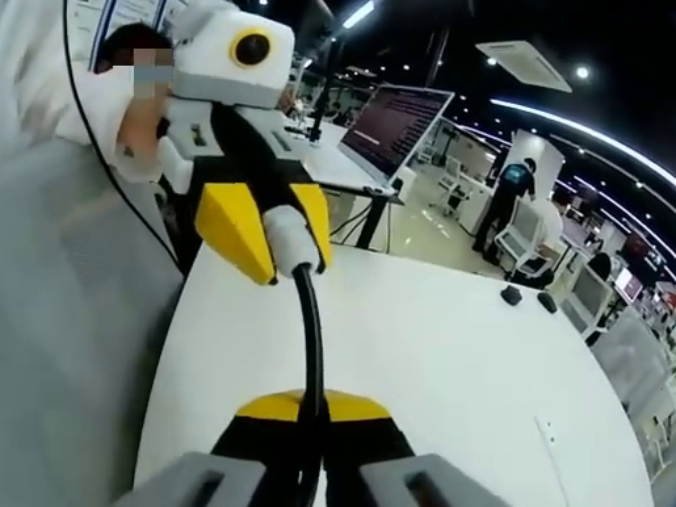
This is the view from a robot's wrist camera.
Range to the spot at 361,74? 184.6in
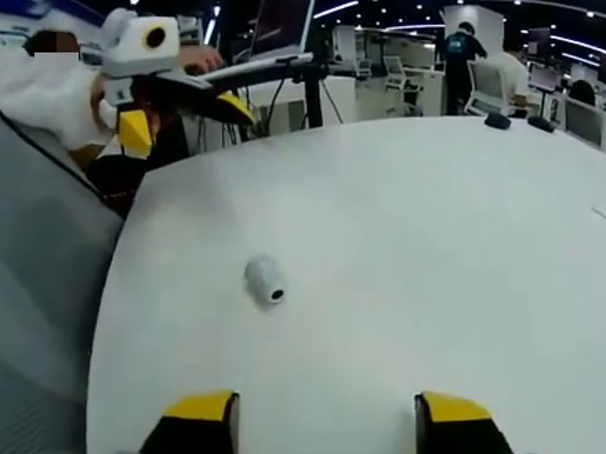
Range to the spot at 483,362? 4.9in
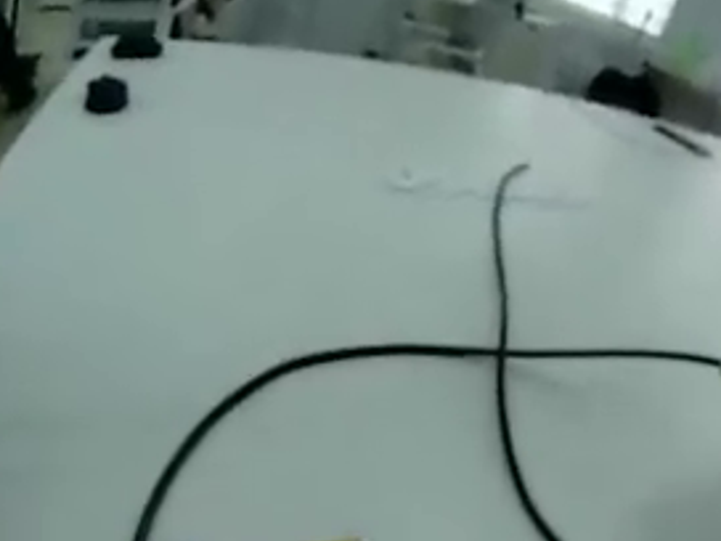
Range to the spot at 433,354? 15.7in
